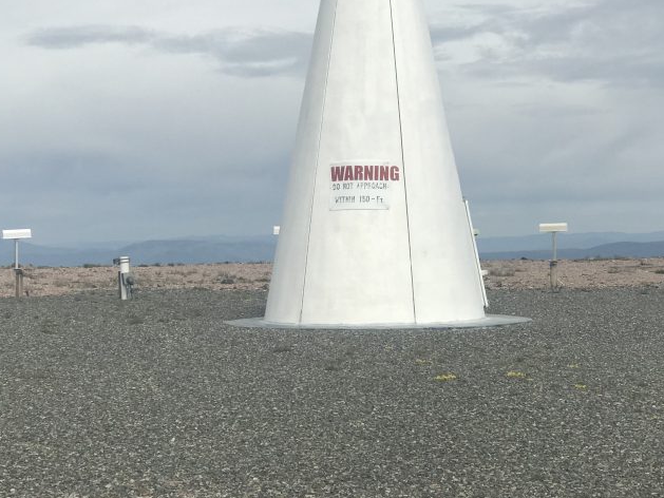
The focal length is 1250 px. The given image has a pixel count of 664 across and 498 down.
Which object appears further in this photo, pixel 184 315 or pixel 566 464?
pixel 184 315

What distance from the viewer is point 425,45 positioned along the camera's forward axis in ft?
63.7

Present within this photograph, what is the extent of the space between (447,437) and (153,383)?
181 inches

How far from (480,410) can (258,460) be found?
2.79m

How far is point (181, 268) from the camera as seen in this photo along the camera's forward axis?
46.4m

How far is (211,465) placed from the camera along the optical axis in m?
10.7

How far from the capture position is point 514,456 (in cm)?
1081

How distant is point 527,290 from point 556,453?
20178 millimetres

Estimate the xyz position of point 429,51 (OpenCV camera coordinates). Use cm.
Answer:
(152, -309, 1947)

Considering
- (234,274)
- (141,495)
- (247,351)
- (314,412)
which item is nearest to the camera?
(141,495)

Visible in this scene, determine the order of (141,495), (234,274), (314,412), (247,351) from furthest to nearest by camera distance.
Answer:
(234,274)
(247,351)
(314,412)
(141,495)

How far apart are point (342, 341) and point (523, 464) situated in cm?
714

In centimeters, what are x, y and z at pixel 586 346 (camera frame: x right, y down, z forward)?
(357, 137, 1756)

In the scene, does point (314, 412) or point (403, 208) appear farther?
point (403, 208)

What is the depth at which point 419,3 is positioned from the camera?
19398mm

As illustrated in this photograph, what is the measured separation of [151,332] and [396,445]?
9214mm

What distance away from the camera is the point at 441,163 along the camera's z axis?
19270 millimetres

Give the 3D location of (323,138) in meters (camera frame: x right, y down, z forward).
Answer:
(-0.13, -1.66, 18.83)

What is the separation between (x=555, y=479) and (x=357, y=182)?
918 centimetres

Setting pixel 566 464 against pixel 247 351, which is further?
pixel 247 351

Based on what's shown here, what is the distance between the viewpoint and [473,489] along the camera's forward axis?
9.78 meters

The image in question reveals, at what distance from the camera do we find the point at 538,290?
3085 cm

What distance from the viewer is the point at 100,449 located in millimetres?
11393
